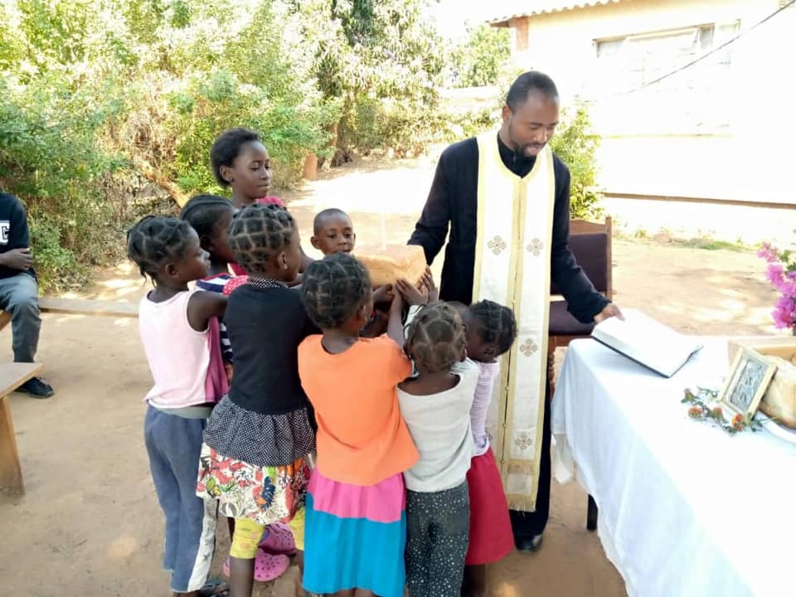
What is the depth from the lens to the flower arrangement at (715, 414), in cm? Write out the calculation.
Opposite edges: (683, 395), (762, 427)
Actual size parallel to the image plane: about 24.8 cm
Apparent size = sqrt((762 - 683)^2 + (427 - 395)^2) = 85 px
Focal length: about 620 px
Depth = focal length * actual size / apparent size = 620 * 24.8 / 85 = 180.9 cm
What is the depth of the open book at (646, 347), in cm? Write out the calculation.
Opposite edges: (599, 323), (684, 365)
Actual size parallel to the image plane: about 34.2 cm
Apparent size = sqrt((684 - 599)^2 + (365 - 323)^2) = 95 px
Depth = focal length * actual size / apparent size = 620 * 34.2 / 95 = 223.2 cm
